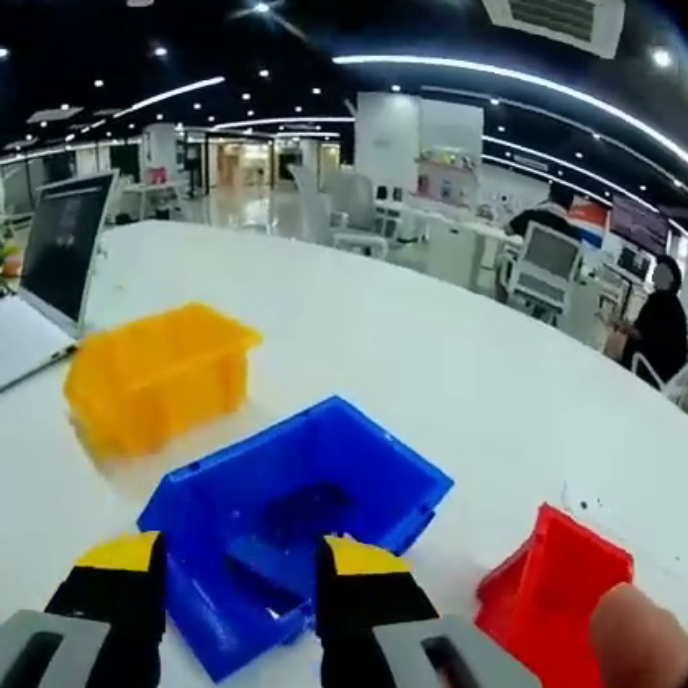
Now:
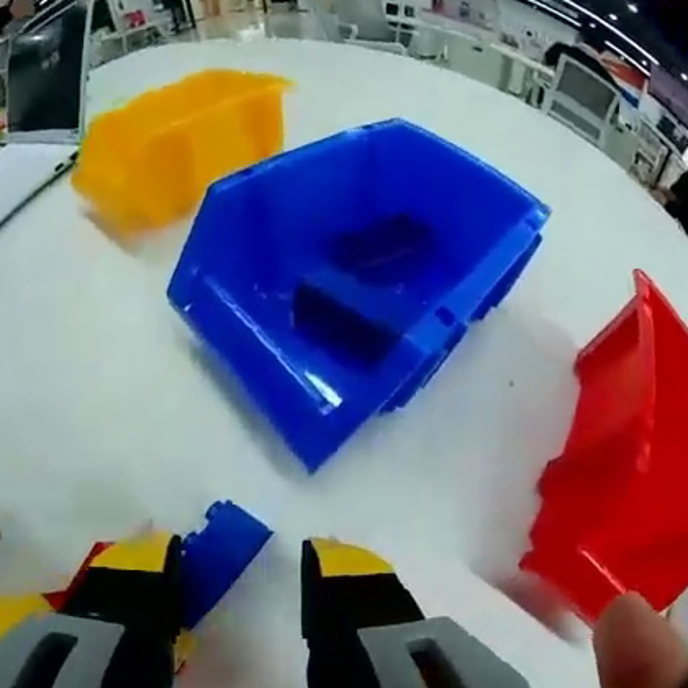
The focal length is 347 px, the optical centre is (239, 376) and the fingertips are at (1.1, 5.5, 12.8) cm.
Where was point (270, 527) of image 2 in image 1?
out of view
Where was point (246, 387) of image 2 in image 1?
[176, 620]
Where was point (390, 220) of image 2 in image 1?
[318, 485]
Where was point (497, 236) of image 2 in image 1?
[402, 506]
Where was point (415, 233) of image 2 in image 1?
[338, 498]
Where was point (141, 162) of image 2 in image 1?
[123, 404]
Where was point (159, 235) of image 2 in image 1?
[131, 463]
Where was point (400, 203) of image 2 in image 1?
[329, 472]
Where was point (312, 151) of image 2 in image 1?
[254, 443]
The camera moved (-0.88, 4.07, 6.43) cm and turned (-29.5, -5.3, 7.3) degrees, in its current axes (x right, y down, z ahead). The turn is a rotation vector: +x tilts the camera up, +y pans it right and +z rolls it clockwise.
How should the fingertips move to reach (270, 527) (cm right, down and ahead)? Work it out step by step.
Match in image 1: out of view, so can't triangulate
Depth by eye ≈ 14.5 cm
Right of the camera ≈ 1.4 cm
Down from the camera ≈ 6.8 cm
From the fingertips = (right, down, depth) - fingertips = (1.4, 6.8, 14.5) - (1.1, 5.5, 12.8) = (0.3, 1.3, 1.7) cm
Would closing now pinch that exact spot? no
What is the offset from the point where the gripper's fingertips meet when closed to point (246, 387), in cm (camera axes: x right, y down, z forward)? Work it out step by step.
Match in image 1: (176, 620)
Lens distortion: too large to triangulate
Depth by eye ≈ 14.4 cm
Right of the camera = (x - centre x) × depth / focal length = (246 - 239) × 14.4 / 347 = 0.3 cm
Down from the camera = (y - centre y) × depth / focal length = (387 - 376) × 14.4 / 347 = 0.5 cm
From the fingertips = (right, down, depth) - fingertips = (0.3, 0.5, 14.4) - (1.1, 5.5, 12.8) = (-0.8, -5.0, 1.6) cm
Would closing now pinch that exact spot? no
